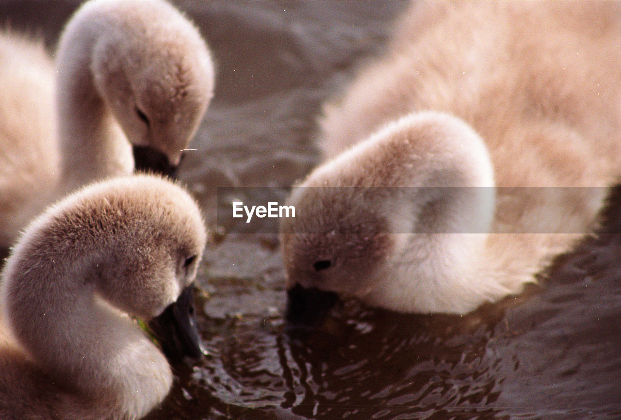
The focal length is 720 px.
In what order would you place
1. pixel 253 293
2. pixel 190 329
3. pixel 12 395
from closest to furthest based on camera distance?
1. pixel 12 395
2. pixel 190 329
3. pixel 253 293

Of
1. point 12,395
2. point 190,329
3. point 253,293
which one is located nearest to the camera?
point 12,395

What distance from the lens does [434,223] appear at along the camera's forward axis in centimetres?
307

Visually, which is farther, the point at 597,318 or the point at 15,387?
the point at 597,318

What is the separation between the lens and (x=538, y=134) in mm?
3432

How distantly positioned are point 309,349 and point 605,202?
178 centimetres

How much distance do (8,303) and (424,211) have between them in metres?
1.66

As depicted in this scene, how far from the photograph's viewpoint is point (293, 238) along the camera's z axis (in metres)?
2.93

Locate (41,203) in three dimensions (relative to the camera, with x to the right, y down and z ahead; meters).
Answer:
(-1.24, -0.03, 3.31)

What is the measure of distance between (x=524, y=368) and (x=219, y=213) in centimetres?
186

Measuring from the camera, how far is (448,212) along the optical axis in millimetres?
3062

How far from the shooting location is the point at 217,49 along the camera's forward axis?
16.4 feet

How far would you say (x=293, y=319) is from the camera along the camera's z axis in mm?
3131

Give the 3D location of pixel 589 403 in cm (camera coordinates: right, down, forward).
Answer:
(106, 73, 272)

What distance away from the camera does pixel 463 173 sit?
9.83 feet

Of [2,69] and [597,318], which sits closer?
[597,318]

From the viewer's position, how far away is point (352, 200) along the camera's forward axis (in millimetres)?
2844

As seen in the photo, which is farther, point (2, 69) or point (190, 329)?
point (2, 69)

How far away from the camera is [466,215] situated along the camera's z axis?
3.07 m

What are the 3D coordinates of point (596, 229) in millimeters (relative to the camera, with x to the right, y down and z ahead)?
(1424, 96, 3588)

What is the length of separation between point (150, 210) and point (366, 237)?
2.93ft

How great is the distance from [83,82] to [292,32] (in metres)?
2.17

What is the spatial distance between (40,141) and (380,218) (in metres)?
1.83
